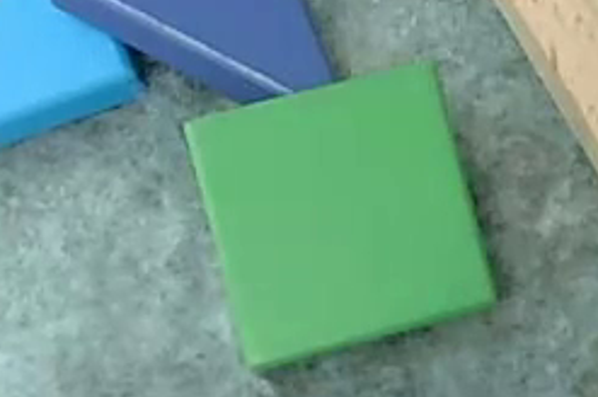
To reach the green square, the light blue triangle would have to move horizontally in the image, toward the right.
Looking at the image, the light blue triangle is positioned relative to the green square in this vertical direction: up.
